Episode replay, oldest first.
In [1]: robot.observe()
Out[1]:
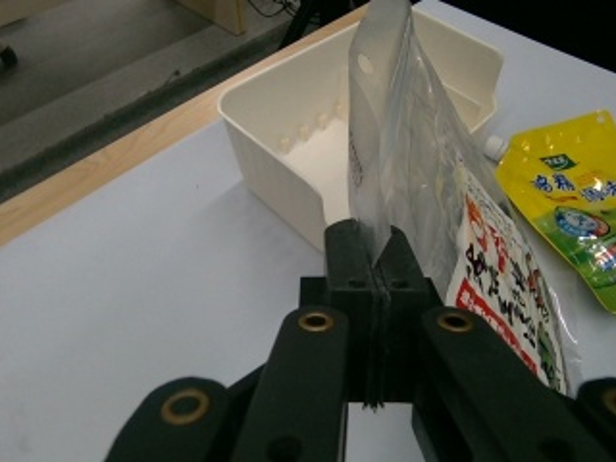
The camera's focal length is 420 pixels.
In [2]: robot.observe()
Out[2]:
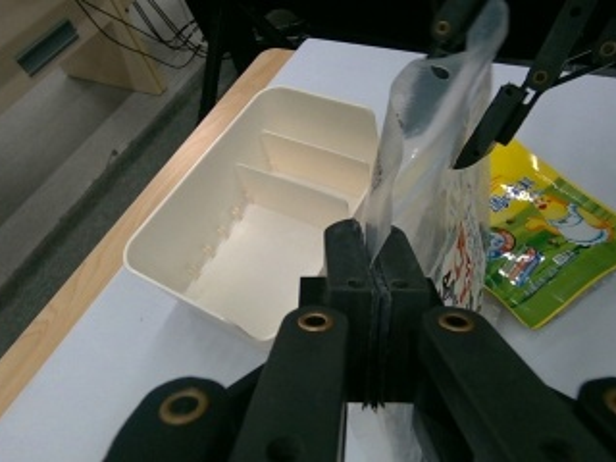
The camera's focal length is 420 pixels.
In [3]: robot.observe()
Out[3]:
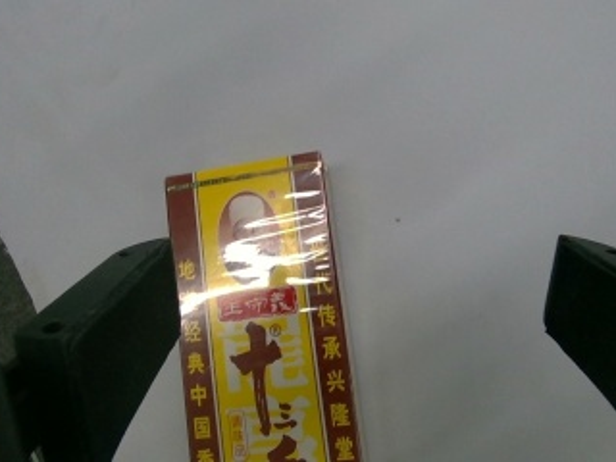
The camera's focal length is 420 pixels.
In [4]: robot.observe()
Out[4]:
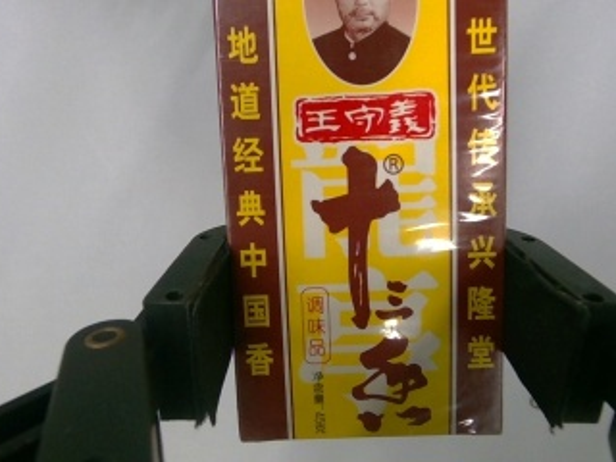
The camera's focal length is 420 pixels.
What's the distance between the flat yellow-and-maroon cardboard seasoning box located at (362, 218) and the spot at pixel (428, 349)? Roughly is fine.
3 cm.
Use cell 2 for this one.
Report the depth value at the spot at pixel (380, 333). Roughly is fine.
8 cm.
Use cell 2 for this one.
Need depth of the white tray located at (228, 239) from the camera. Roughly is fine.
44 cm.
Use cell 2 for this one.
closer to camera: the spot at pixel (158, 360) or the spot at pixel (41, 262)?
The spot at pixel (158, 360).
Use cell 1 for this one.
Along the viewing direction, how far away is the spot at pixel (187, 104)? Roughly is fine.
49 cm.
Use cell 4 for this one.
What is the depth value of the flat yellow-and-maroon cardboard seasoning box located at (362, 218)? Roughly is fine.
8 cm.
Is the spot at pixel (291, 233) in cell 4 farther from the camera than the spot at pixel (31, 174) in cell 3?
No.
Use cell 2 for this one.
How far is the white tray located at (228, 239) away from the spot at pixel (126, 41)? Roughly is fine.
133 cm.
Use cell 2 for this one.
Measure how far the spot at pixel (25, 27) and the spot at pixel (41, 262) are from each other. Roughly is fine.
68 cm.
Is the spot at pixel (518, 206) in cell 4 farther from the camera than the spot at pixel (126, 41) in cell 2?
No.
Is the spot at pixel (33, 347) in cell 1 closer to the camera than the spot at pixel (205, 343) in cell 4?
No.
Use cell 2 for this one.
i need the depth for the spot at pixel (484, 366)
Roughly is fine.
6 cm.
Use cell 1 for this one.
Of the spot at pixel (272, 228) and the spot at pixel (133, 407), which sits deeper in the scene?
The spot at pixel (272, 228).
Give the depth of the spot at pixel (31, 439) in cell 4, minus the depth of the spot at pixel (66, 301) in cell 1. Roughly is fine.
-26 cm.
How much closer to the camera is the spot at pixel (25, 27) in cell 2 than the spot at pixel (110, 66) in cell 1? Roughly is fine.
31 cm.
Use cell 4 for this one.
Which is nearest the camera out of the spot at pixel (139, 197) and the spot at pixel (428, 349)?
The spot at pixel (428, 349).
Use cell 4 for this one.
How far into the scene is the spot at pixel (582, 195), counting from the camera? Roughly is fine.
15 cm.
